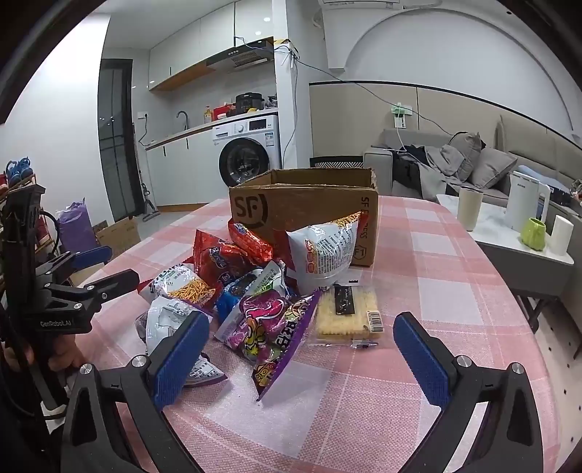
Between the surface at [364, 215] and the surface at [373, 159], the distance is 1.59 m.
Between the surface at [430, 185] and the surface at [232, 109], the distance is 2.48 m.
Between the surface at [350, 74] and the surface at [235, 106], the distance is 1.62 m.
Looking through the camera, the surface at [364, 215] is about 0.25 m away.
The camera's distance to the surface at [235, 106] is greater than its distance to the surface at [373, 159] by 0.78 m.
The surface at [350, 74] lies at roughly 2.28 m from the camera.
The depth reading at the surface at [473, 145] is 1.68 m.
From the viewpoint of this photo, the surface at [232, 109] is 2.36 m away.
